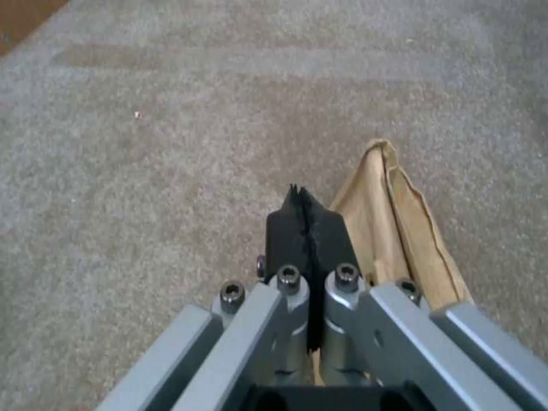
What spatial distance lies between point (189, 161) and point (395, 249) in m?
0.20

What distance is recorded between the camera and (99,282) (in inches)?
8.27

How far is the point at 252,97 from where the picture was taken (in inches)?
12.44

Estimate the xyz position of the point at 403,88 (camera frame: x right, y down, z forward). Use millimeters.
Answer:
(143, -99, 307)

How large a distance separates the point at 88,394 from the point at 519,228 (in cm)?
31.6

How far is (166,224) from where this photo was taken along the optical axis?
0.770ft

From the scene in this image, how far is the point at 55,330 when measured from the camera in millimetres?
193

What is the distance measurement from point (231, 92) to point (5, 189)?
0.23m

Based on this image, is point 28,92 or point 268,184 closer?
point 268,184

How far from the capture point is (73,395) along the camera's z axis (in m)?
0.17

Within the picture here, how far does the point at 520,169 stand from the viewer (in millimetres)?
240

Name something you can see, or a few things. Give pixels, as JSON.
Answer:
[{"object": "paper", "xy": [399, 228]}]

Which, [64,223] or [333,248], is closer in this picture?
[333,248]

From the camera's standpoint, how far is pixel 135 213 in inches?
9.54

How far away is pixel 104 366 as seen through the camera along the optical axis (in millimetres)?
180

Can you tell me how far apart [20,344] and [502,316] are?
325mm

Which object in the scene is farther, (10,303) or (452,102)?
(452,102)

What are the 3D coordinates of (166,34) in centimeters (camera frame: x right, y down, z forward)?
(-16.0, -19.1, 40.7)
